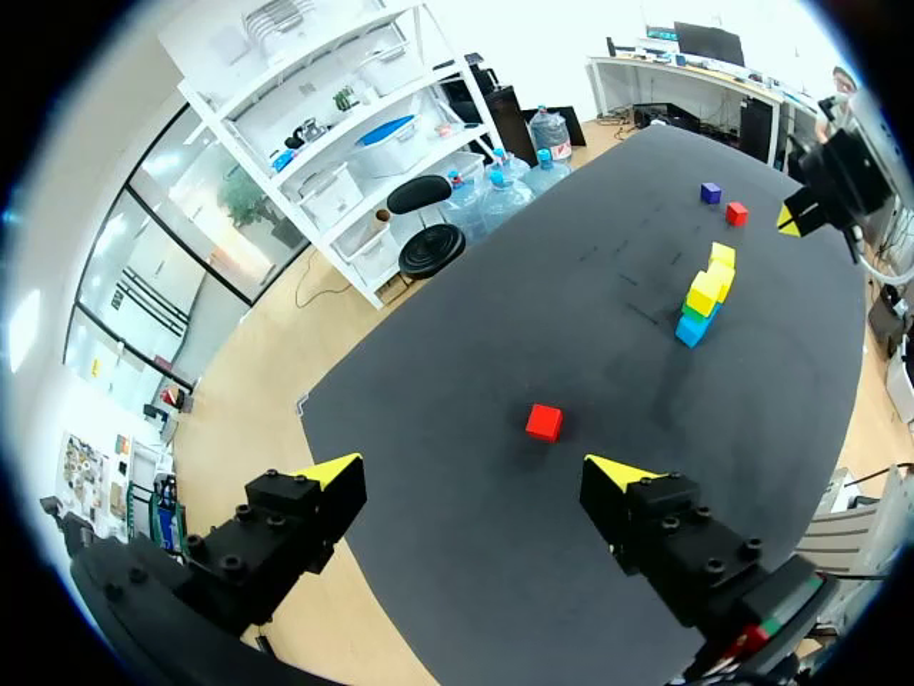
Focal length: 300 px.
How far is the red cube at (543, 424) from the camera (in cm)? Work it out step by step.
True size: about 3.6 cm
Endpoints: (540, 440), (548, 406)
Size in the image = sqrt((548 - 540)^2 + (440 - 406)^2) = 35 px
Distance from the camera = focal length * true size / size in the image = 300 * 3.6 / 35 = 30.9 cm
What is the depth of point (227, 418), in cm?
191.8
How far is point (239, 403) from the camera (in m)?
1.93
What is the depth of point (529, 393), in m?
0.35
